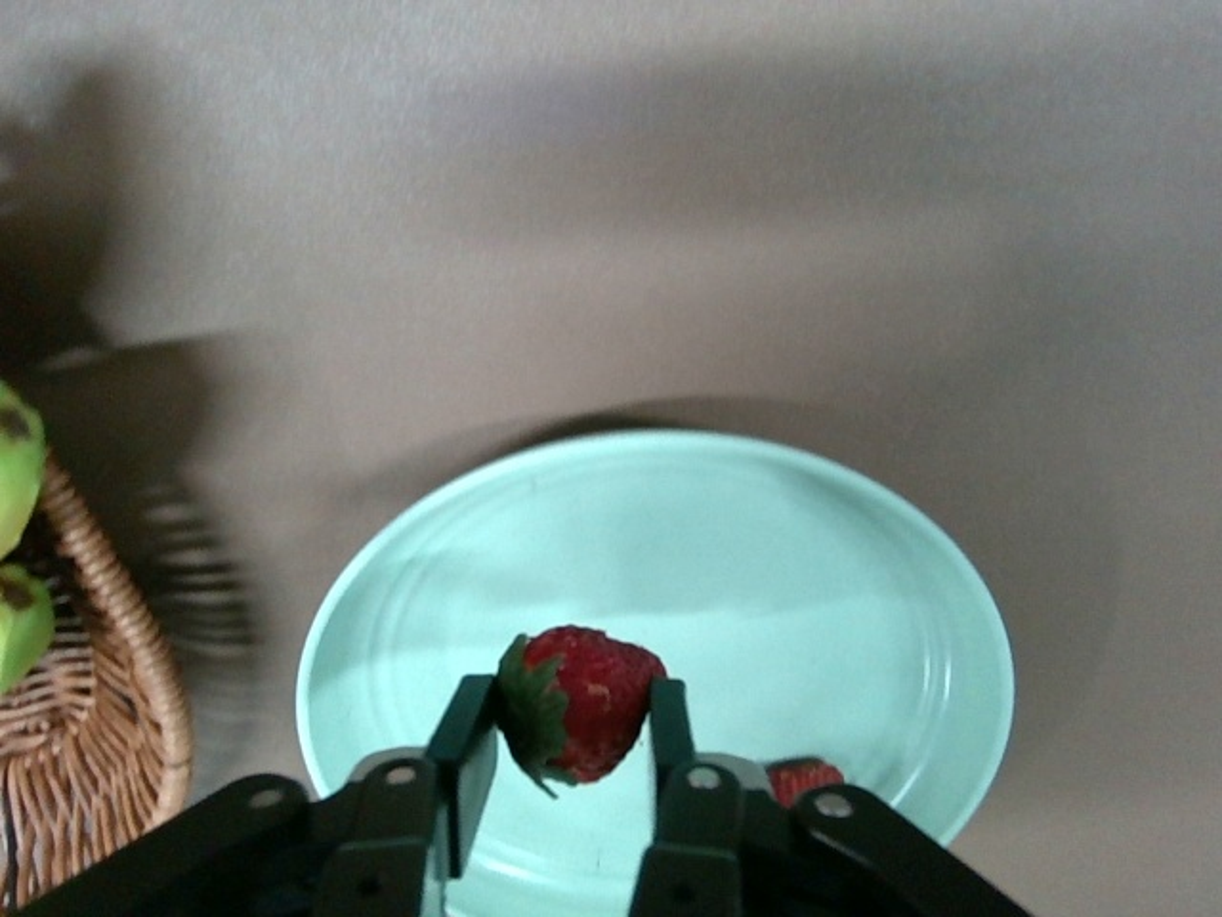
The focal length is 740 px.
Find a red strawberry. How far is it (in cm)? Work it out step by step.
Pixel: (575, 686)
Edges: (533, 778), (599, 630)
Size in pixels = sqrt((599 - 533)**2 + (778 - 630)**2) = 162 px
Actual size ~ 3.1 cm
Distance from the camera = focal length * actual size / size in pixels = 740 * 3.1 / 162 = 14.2 cm
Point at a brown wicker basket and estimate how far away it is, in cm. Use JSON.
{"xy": [96, 726], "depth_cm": 22.5}
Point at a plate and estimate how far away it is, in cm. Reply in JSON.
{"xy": [829, 629], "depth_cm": 21.4}
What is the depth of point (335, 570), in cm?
21.3
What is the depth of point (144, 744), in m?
0.212
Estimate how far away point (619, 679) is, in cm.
14.3
